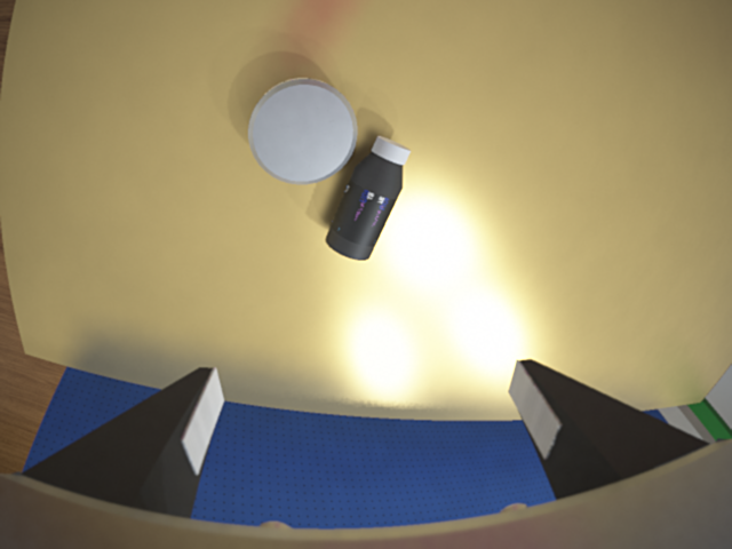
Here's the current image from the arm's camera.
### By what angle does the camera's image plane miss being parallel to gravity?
56°

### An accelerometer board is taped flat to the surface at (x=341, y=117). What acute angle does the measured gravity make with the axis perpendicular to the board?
0°

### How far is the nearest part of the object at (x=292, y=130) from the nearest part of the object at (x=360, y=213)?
1.1 cm

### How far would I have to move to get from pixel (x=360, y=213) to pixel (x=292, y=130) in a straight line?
8.7 cm

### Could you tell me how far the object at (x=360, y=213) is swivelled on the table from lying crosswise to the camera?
67°

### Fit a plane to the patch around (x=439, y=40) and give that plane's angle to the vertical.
90°

